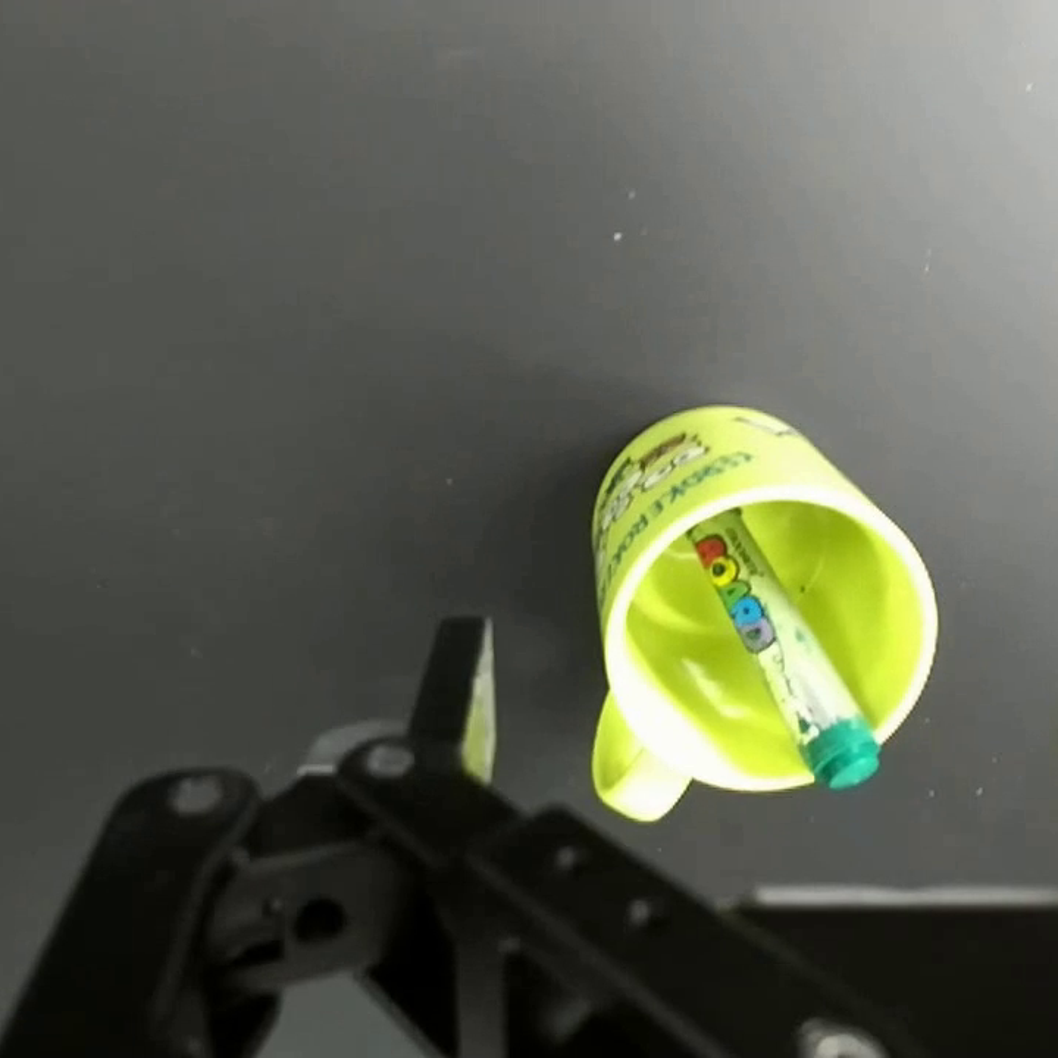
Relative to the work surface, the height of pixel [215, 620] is 0 millimeters.
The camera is 346 millimeters above the work surface.
